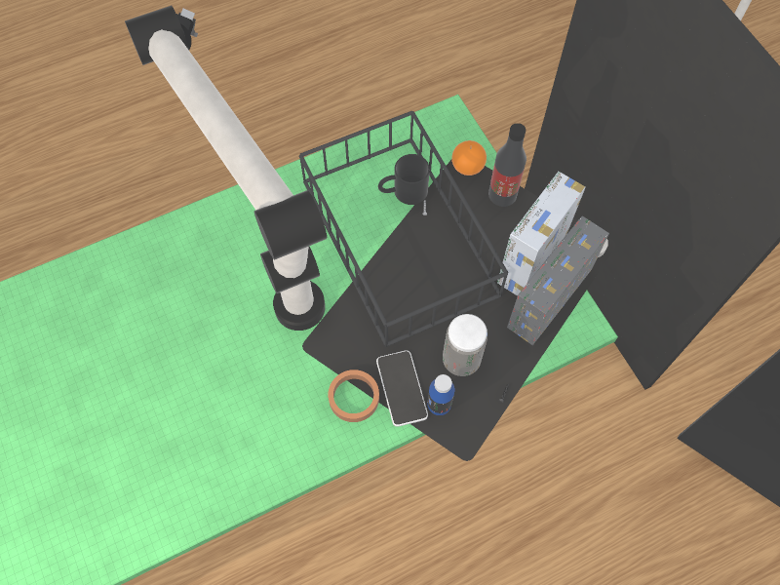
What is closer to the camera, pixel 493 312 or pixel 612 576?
pixel 493 312

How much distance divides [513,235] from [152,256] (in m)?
0.739

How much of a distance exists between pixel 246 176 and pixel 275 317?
0.476 meters

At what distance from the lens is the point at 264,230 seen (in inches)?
46.64

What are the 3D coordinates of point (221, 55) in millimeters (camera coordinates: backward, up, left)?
(-2819, 794, 562)

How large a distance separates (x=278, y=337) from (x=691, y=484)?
123.5 centimetres

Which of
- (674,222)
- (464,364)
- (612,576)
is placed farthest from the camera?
(612,576)

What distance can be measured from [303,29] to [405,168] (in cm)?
130.5

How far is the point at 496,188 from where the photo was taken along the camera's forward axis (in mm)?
1728

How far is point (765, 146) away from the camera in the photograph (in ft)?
4.800

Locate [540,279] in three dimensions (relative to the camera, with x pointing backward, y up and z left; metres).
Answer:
(-1.534, 0.024, -0.274)

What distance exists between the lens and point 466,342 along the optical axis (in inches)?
58.87

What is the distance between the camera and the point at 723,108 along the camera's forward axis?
1.524 metres

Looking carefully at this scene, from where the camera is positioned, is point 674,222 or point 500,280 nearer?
point 500,280

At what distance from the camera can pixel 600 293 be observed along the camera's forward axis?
2.339 meters

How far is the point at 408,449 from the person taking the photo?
2259 millimetres

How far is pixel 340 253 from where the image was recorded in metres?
1.719

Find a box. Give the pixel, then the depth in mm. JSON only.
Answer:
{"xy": [557, 280], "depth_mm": 1533}
